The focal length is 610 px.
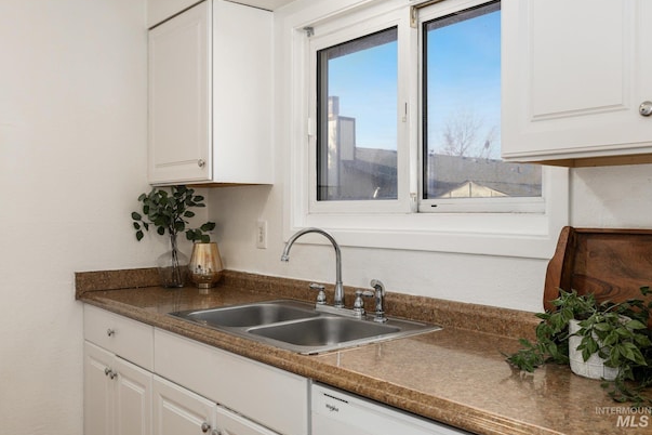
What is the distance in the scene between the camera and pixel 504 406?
3.67 ft

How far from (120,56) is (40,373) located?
1.47 metres

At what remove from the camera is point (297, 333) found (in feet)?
6.84

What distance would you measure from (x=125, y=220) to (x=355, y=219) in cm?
118

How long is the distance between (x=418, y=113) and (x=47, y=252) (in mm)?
1709

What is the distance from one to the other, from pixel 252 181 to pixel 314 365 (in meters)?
1.28

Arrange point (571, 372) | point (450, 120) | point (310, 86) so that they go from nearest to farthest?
point (571, 372) < point (450, 120) < point (310, 86)

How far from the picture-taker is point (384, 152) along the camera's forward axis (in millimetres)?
2280

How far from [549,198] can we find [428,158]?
0.57m

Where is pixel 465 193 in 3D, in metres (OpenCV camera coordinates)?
(0.46, -0.08, 2.01)

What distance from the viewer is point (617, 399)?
114cm

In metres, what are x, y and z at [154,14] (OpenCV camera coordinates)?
(-0.81, -0.96, 2.87)

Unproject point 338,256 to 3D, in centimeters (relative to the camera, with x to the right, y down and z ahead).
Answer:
(5, 14, 216)

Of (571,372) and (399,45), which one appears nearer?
(571,372)

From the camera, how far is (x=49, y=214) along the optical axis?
266cm

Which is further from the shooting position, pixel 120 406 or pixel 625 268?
pixel 120 406

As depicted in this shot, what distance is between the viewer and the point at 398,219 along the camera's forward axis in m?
2.18

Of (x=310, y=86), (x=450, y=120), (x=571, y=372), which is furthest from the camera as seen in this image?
(x=310, y=86)

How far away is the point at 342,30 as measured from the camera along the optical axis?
241 cm

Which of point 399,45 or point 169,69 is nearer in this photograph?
point 399,45

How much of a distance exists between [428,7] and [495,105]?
44 centimetres

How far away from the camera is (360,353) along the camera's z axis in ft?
5.08

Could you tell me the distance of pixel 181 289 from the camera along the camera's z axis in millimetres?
2831
